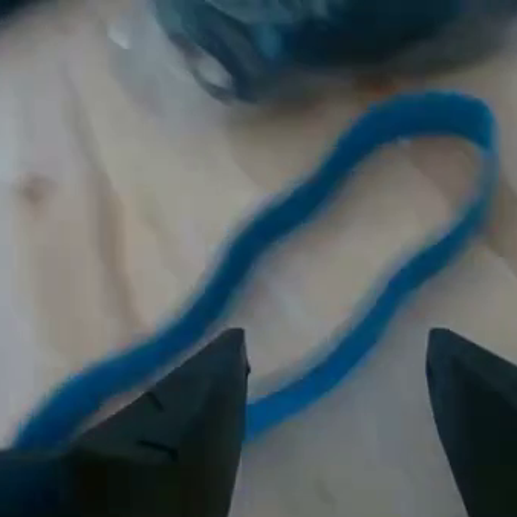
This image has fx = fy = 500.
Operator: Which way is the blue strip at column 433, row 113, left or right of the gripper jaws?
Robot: right
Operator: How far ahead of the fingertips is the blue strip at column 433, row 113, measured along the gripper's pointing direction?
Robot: 64 mm
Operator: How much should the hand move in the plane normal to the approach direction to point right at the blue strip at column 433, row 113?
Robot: right: 30 mm, up: 49 mm
